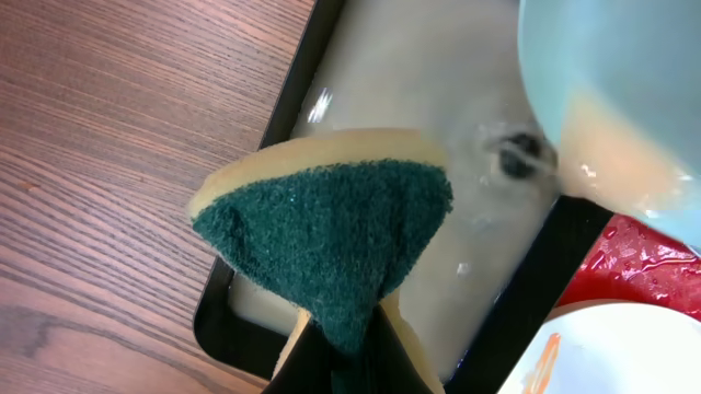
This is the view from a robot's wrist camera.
<question>Distance of the sponge at pixel (328,241) from the lens, in millimetres?</question>
<answer>73</answer>
<question>What distance separates the point at (475,332) from the camera, in millimetres?</question>
<answer>247</answer>
<question>Looking at this photo, is the point at (232,62) or the point at (173,279) farther from where the picture was taken?</question>
<answer>point at (173,279)</answer>
<question>Tell me how far it is between the point at (173,279) and the point at (378,55). [millimetres]</question>
<answer>200</answer>
<question>Tell me if the point at (71,194) is nearer to the camera than 99 millimetres. True or false?</question>
<answer>False</answer>
<question>Give me the range from the camera to the point at (46,62). [millimetres]</question>
<answer>212</answer>
